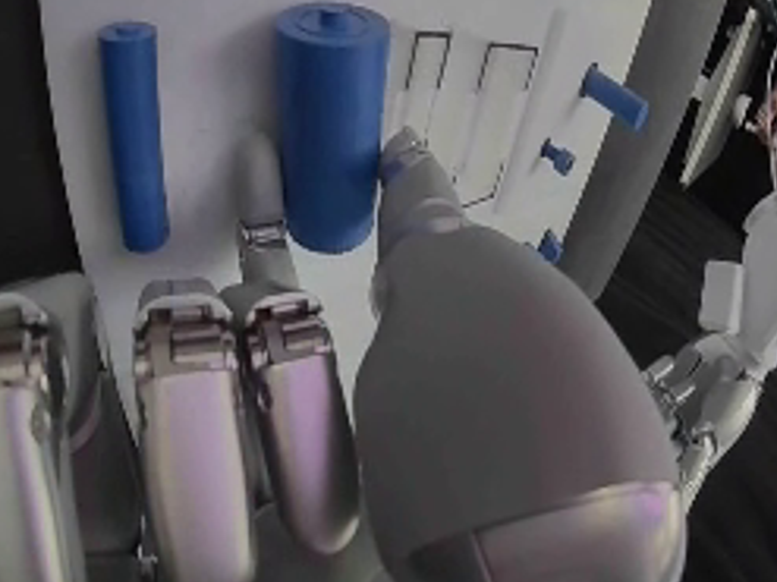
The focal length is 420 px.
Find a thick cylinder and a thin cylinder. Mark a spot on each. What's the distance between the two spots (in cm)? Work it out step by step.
Thick cylinder: at (331, 124), depth ≈ 11.6 cm
Thin cylinder: at (130, 136), depth ≈ 9.4 cm
Gap across the image ≈ 4.9 cm
Depth gap = 11.6 − 9.4 = 2.2 cm
Straight-line distance = √(gap across the image² + depth gap²) = √(4.9² + 2.2²) = 5.4 cm
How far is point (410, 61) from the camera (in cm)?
15.8
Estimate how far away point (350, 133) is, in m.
0.119
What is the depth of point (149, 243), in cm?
11.3
